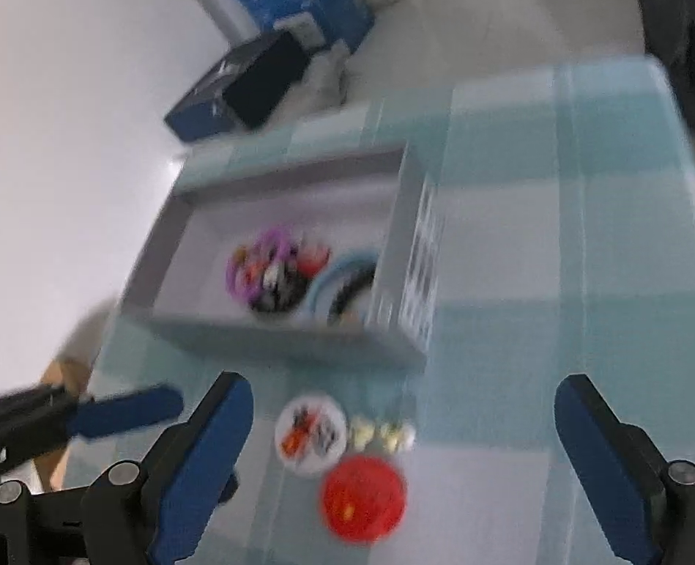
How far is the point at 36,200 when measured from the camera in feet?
2.74

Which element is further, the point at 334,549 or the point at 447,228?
the point at 447,228

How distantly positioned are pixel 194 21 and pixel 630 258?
1.33 metres

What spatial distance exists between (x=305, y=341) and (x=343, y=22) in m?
1.33

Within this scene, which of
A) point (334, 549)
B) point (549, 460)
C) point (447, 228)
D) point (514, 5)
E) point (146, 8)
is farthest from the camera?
point (514, 5)

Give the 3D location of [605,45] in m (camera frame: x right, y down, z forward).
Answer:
(0.602, -0.567, 0.839)

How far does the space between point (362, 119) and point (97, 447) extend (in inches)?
13.15

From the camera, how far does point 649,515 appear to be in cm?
5.7

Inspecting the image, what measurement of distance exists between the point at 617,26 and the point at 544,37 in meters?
0.20

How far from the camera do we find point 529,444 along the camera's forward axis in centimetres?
17.2

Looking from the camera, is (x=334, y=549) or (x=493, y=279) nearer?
(x=334, y=549)

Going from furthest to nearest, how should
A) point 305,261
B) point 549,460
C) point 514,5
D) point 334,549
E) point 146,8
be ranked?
point 514,5 > point 146,8 > point 305,261 > point 334,549 > point 549,460

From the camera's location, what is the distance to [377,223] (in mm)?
271

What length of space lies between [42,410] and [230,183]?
0.576 ft

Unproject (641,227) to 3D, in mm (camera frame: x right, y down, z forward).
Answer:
(145, -26, 188)

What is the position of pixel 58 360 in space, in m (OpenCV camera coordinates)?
(-0.624, 0.173, 0.814)

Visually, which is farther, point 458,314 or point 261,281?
point 261,281

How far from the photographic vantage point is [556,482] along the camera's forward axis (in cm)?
15.7

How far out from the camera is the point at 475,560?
0.516ft

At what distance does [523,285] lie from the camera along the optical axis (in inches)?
8.23

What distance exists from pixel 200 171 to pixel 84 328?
30.11 inches

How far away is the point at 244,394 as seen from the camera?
111 mm

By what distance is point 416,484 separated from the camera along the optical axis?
0.19 meters
